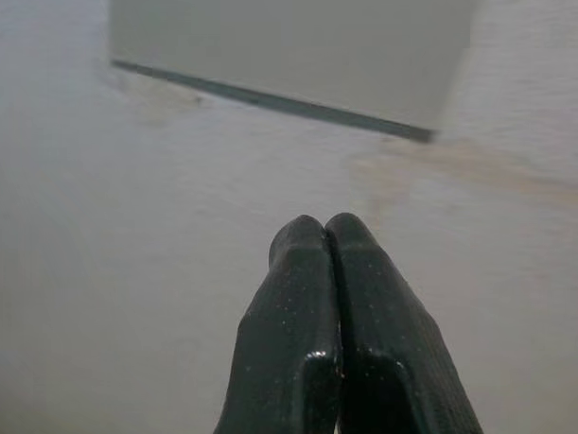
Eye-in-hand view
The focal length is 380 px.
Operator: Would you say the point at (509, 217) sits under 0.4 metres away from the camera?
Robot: yes
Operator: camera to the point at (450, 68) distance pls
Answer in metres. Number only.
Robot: 0.233
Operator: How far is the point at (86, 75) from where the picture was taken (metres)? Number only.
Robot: 0.307
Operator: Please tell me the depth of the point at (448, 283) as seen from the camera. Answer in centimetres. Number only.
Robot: 28.3
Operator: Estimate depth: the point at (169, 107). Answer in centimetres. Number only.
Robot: 29.8
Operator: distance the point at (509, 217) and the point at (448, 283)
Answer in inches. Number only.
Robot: 2.5
